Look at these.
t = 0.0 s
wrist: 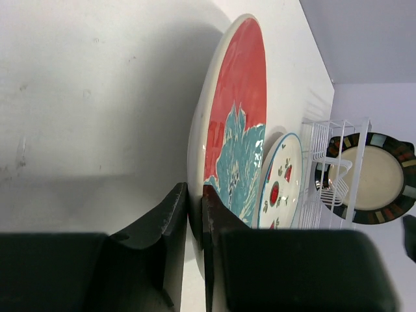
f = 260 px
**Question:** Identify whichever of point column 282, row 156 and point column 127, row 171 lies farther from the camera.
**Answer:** Point column 282, row 156.

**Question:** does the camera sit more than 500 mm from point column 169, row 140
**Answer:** Nope.

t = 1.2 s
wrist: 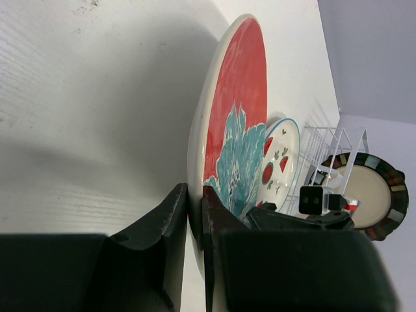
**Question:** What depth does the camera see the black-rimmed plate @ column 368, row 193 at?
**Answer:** Around 631 mm.

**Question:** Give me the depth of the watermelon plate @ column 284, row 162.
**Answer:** Around 490 mm.

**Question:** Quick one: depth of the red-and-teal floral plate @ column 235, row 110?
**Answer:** Around 212 mm.

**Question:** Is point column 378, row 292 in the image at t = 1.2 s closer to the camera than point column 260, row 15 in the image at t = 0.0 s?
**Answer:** Yep.

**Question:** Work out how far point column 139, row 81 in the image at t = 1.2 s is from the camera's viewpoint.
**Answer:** Around 194 mm.

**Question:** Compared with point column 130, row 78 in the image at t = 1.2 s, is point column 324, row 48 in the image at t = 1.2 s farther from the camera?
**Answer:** Yep.

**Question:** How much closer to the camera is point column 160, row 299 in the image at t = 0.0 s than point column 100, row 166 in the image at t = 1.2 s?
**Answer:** 117 mm.

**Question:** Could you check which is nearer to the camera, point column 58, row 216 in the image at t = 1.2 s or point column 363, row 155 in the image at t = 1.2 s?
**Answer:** Point column 58, row 216 in the image at t = 1.2 s.

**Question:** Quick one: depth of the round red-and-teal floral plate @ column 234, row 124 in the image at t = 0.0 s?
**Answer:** Around 217 mm.

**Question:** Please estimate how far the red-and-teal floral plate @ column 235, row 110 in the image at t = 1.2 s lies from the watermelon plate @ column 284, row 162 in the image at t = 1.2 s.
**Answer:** Around 309 mm.

